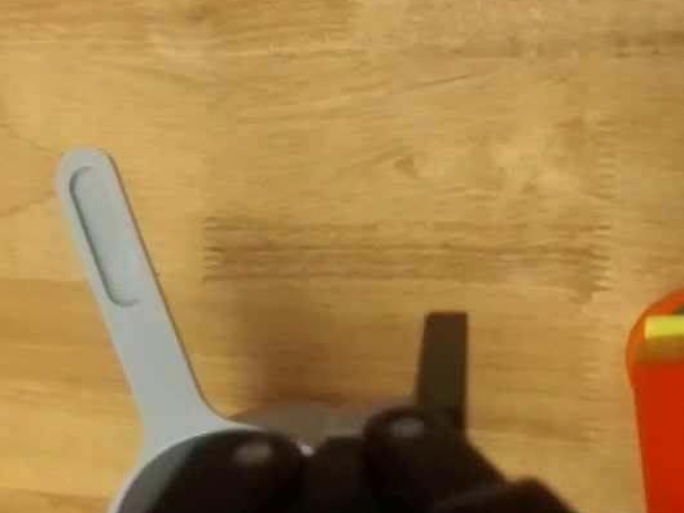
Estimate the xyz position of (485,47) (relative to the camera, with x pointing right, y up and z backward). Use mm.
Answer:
(45, 66, -296)

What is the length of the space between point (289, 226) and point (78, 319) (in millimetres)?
85

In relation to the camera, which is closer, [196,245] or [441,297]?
[441,297]

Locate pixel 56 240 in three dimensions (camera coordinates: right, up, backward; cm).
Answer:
(-9.8, 0.6, -35.0)

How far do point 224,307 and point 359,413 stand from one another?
0.193ft

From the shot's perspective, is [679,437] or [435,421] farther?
[679,437]

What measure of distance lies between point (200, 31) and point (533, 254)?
0.437 ft

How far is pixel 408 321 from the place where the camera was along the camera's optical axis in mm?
312

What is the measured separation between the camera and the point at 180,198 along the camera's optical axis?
333mm

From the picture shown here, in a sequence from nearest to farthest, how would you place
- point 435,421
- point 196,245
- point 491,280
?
point 435,421 → point 491,280 → point 196,245

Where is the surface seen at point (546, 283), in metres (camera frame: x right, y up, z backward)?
(0.065, -0.008, -0.296)

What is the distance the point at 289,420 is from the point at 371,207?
0.073 metres

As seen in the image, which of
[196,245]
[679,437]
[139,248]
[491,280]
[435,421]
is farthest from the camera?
[196,245]

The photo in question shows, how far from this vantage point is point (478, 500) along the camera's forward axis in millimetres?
98

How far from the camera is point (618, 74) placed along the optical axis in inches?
11.15

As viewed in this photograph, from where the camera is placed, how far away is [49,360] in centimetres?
35.5

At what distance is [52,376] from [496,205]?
0.171 meters

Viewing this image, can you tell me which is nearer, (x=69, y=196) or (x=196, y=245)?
(x=69, y=196)

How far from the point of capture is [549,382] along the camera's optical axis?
0.299m

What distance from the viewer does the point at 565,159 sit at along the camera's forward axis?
0.291 metres

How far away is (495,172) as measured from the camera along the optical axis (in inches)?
11.74

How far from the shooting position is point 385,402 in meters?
0.317

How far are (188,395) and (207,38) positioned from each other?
12.3 centimetres
